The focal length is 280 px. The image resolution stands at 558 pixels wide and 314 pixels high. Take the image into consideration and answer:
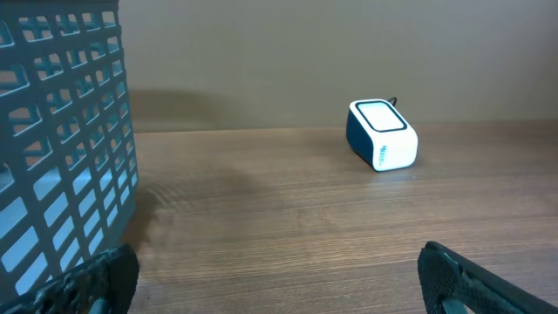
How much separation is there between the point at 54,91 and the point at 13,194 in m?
0.074

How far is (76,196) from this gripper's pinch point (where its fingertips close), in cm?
20.5

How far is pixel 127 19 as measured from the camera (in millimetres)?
492

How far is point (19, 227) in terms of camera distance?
161mm

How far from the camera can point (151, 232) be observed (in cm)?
33.9

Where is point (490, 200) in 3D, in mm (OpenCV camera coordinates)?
(308, 63, 411)

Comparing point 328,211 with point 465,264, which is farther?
point 328,211

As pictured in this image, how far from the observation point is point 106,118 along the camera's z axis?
0.277 meters

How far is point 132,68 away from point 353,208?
18.57 inches

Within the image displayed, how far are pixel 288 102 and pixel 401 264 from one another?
1.312 ft

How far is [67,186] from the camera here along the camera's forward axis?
20.8 centimetres

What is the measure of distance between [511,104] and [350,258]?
66.1 cm

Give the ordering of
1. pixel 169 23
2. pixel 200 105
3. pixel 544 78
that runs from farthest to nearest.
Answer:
pixel 544 78, pixel 200 105, pixel 169 23

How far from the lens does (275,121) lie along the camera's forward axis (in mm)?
628

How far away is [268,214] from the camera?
1.222ft

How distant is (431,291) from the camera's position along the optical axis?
0.088 m

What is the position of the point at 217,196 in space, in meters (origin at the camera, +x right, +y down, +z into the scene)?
(-0.089, 0.056, 0.404)

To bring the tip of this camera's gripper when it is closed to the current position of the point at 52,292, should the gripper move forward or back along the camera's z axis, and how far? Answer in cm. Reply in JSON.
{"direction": "back", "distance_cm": 3.2}

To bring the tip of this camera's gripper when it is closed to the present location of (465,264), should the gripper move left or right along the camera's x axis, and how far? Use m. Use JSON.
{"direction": "right", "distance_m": 0.050}

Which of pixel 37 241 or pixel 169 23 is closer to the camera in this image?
pixel 37 241

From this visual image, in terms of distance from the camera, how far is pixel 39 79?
176 millimetres

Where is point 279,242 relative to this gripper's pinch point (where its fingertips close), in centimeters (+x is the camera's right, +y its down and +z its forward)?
(0.0, 6.5, 23.6)

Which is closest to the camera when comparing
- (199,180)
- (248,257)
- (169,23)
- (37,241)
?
(37,241)

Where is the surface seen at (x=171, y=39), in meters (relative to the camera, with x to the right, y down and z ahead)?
(-0.200, -0.216, 0.517)

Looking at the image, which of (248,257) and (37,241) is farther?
(248,257)

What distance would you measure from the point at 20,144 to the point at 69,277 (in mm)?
140

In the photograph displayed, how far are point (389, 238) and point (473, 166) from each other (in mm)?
275
